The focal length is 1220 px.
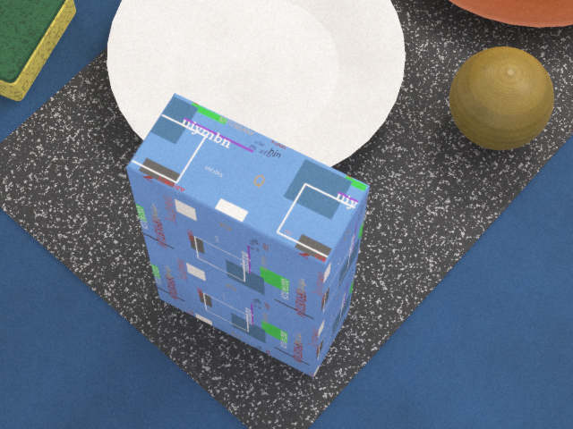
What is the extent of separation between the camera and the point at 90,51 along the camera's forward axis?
713 mm

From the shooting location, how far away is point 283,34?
2.337 feet

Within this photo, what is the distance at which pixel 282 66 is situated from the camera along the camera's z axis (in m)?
0.703

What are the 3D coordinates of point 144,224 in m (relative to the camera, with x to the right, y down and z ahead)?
(-0.065, 0.005, 0.554)

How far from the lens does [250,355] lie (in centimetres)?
63.8

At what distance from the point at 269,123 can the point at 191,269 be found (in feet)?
0.460

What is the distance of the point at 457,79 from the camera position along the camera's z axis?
2.164 feet

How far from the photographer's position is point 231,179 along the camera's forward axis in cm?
49.9

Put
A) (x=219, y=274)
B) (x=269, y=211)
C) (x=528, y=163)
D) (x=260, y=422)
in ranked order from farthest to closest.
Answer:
1. (x=528, y=163)
2. (x=260, y=422)
3. (x=219, y=274)
4. (x=269, y=211)

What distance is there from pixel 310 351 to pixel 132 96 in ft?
0.607

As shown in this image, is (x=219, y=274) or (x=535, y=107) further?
(x=535, y=107)

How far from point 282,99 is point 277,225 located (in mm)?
215

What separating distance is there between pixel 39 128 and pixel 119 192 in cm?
6.2

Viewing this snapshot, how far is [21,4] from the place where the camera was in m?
0.693

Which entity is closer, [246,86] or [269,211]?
[269,211]

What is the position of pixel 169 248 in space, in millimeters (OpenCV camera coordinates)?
(-54, 16, 567)

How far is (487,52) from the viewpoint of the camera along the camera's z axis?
25.84 inches
